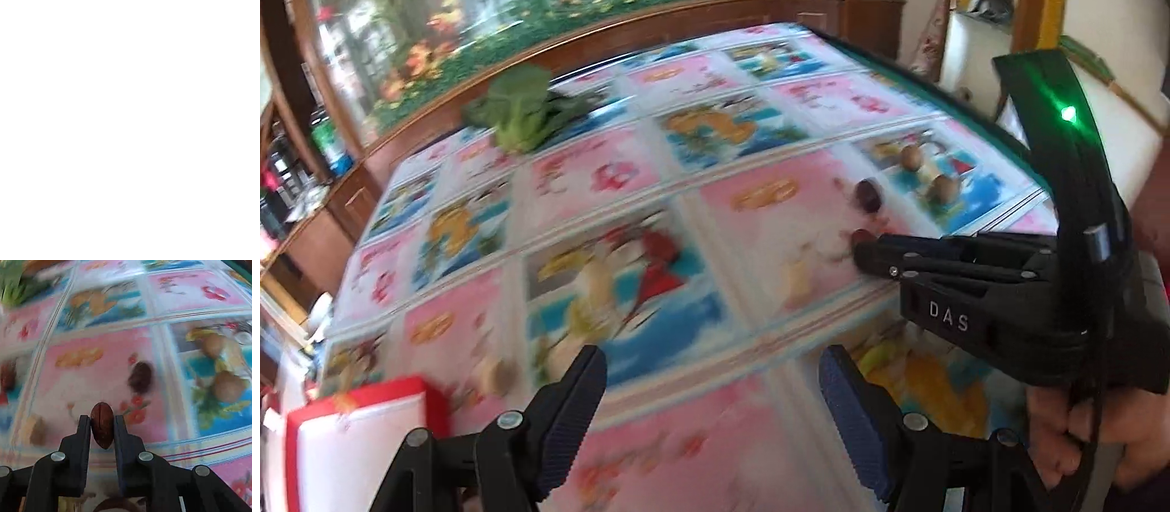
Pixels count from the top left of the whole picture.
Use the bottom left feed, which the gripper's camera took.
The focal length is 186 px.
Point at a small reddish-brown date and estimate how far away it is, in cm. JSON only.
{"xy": [102, 425], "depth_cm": 11.4}
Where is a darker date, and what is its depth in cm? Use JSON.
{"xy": [141, 377], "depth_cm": 16.2}
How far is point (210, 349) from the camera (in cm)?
15.8
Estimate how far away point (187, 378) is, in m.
0.148
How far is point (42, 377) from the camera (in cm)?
20.0
